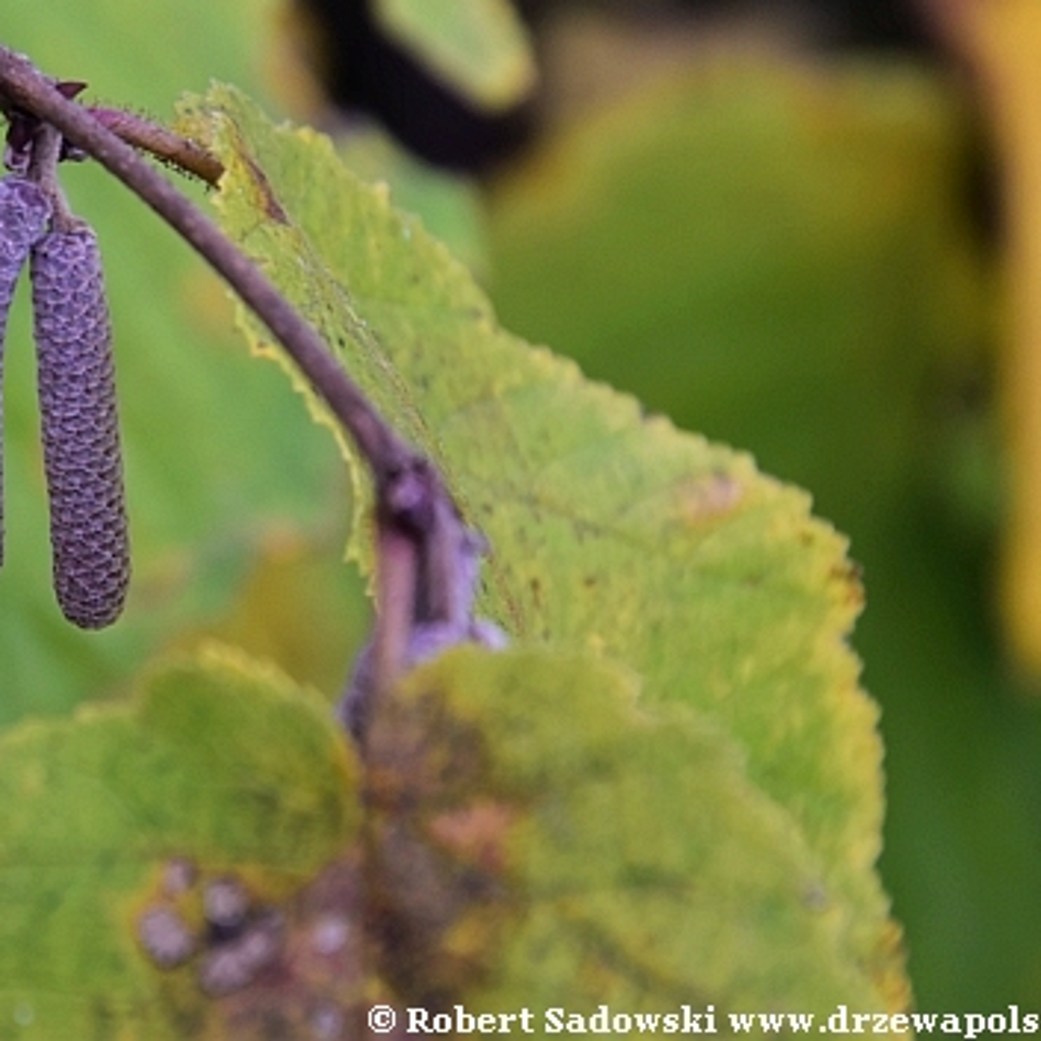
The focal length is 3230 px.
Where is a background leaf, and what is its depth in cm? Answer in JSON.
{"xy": [588, 505], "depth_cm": 17.9}
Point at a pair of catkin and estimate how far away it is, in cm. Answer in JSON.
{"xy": [63, 399], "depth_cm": 16.1}
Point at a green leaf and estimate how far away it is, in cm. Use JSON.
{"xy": [319, 874], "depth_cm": 14.6}
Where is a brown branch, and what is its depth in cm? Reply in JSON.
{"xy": [396, 464], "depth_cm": 14.6}
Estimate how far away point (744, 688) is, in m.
0.176
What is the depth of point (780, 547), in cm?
17.8
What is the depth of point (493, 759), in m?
0.143
